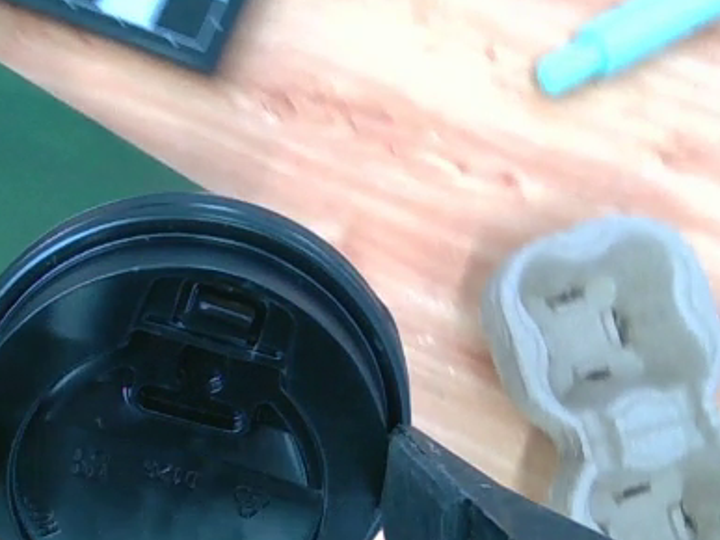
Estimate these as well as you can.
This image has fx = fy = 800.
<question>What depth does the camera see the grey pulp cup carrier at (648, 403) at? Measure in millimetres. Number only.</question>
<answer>420</answer>
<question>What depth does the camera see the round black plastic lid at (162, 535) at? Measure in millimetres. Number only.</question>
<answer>138</answer>
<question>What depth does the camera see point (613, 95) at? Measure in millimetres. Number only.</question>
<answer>543</answer>
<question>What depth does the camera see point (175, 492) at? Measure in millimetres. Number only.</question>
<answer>136</answer>
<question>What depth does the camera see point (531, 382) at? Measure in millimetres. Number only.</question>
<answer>417</answer>
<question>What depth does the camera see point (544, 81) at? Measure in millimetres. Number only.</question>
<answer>524</answer>
